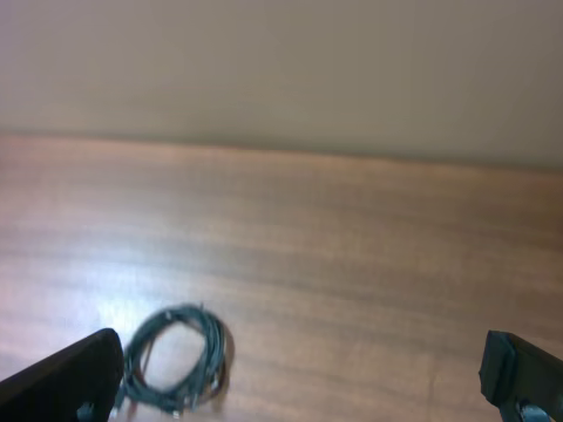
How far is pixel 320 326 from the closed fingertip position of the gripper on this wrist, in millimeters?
401

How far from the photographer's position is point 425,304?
0.466 meters

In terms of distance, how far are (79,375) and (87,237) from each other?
600 mm

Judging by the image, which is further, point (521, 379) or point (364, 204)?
point (364, 204)

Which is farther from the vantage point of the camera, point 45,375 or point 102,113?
point 102,113

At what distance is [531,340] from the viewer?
1.383 feet

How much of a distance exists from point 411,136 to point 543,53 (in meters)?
0.196

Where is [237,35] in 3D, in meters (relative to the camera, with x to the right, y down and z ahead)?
(-0.054, -0.221, 0.482)

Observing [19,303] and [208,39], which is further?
[19,303]

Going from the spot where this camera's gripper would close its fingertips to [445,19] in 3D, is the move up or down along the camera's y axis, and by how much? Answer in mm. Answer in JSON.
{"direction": "up", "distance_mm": 243}

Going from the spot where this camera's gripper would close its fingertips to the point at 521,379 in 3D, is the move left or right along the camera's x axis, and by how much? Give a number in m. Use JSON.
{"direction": "right", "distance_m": 0.045}

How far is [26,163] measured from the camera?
0.738 meters

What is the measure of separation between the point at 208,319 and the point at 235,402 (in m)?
0.104

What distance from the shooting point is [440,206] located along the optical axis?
0.533 meters

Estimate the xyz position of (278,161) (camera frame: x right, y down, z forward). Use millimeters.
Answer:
(-3, -82, 632)

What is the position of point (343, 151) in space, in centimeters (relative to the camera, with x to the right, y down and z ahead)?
(10.2, -9.7, 61.9)

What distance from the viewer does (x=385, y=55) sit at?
0.454 metres

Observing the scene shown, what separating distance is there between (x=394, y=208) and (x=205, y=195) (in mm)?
297

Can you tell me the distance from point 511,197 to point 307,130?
12.49 inches

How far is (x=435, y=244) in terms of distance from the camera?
0.505 metres

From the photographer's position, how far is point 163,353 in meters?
0.498

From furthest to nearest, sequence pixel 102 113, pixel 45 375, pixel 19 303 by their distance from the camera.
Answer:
pixel 102 113
pixel 19 303
pixel 45 375

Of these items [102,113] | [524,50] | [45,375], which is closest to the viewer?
[45,375]

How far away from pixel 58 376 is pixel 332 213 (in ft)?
1.646

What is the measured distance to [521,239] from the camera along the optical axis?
19.15 inches

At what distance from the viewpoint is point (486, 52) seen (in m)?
0.417

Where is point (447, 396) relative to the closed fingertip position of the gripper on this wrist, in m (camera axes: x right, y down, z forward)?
(0.179, 0.173, 0.315)
